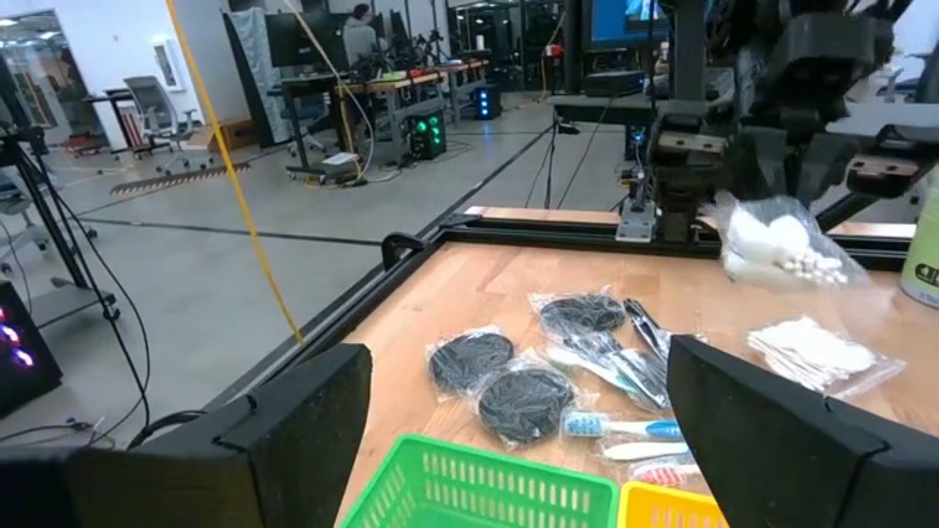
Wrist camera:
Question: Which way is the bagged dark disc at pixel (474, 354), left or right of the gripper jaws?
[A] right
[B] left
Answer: [B] left

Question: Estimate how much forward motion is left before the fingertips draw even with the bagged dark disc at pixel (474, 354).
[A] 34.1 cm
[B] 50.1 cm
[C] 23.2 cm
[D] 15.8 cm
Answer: [A] 34.1 cm

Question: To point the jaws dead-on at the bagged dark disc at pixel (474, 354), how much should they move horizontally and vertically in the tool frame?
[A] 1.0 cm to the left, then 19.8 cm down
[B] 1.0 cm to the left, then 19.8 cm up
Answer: [A] 1.0 cm to the left, then 19.8 cm down

